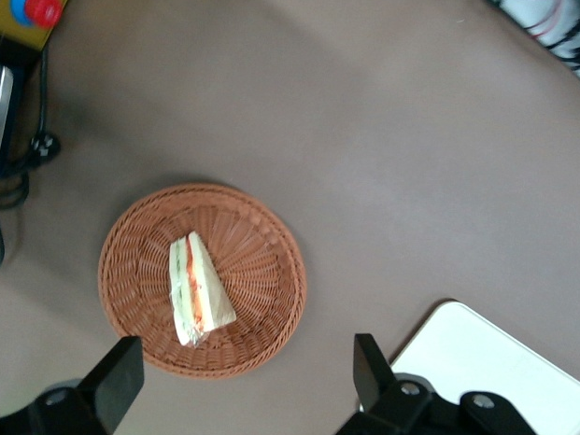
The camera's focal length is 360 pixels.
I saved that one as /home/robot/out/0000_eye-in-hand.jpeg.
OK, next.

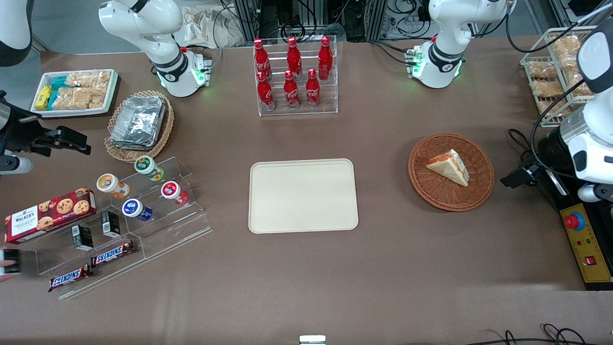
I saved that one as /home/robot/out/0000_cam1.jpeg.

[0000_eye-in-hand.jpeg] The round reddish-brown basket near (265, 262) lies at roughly 55.2 centimetres from the camera.
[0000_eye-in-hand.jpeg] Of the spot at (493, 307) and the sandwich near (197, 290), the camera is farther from the spot at (493, 307).
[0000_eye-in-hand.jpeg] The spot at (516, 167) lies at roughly 54.5 centimetres from the camera.
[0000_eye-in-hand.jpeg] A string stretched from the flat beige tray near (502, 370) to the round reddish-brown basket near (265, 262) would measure 44.4 centimetres.
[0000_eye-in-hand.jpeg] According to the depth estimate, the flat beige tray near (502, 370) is 60.3 centimetres from the camera.
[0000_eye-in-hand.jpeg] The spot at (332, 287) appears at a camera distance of 57.8 centimetres.
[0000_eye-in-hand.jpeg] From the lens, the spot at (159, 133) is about 53.3 centimetres away.
